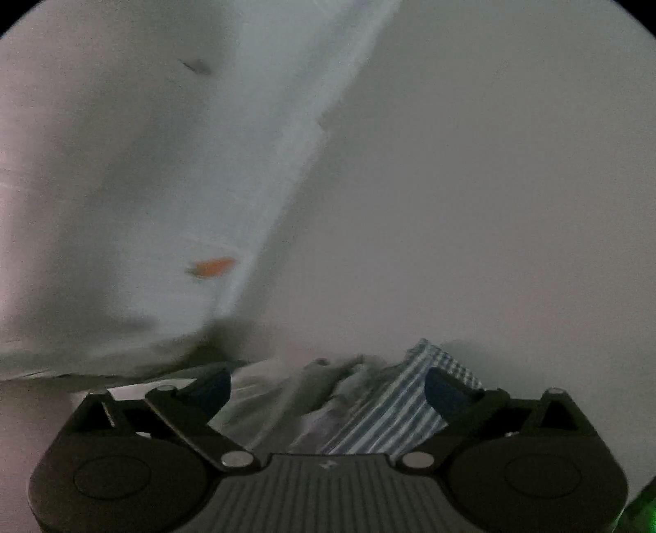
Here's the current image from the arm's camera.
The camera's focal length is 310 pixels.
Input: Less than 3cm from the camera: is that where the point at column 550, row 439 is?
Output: no
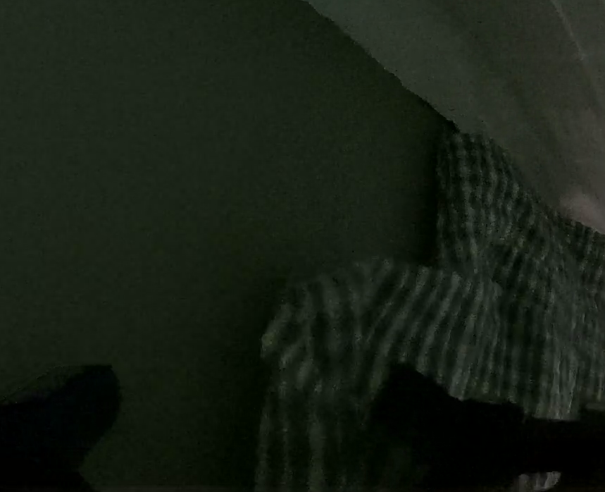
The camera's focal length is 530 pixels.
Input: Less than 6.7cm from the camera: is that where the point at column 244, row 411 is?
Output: no
